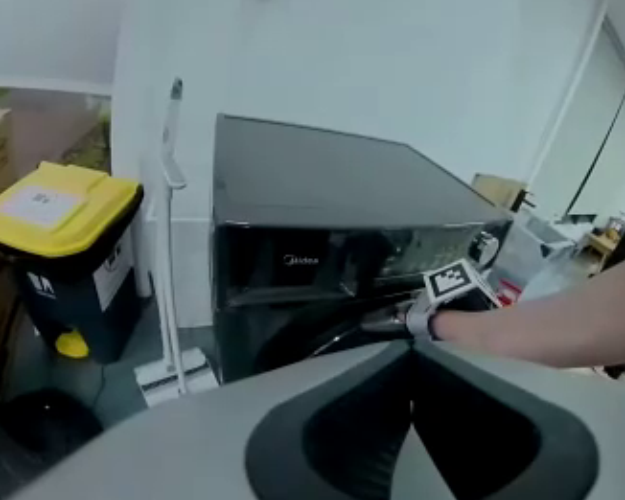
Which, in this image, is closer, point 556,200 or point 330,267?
point 330,267

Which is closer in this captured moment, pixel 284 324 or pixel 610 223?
pixel 284 324

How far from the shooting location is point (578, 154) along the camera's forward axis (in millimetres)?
1909

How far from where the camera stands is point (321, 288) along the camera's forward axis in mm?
433

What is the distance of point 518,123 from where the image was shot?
1.316 meters

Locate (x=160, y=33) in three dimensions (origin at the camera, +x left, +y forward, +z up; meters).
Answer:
(0.493, 0.718, 0.596)

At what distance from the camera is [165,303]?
0.751 m

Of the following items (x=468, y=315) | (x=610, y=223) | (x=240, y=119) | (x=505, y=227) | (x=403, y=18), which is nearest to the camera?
(x=468, y=315)

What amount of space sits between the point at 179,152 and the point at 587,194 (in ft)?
13.398

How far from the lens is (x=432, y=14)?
842 mm

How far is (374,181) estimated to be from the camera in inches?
21.08

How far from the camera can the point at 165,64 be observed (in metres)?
0.779

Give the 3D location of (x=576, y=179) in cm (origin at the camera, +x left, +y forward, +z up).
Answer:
(-274.9, 215.9, 69.9)

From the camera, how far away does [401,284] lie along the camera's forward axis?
482 mm

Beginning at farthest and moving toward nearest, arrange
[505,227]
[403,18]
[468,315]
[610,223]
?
[610,223] → [403,18] → [505,227] → [468,315]

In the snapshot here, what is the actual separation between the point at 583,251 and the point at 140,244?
14.708ft

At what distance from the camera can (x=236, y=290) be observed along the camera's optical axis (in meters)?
0.398

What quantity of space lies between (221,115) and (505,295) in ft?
3.785

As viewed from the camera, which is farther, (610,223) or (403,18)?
(610,223)

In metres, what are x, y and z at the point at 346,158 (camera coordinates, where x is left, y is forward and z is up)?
(-0.068, 0.620, 0.202)

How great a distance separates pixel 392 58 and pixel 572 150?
7.429 feet

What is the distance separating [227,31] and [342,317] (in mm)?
878

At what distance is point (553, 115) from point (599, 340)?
79.71 inches
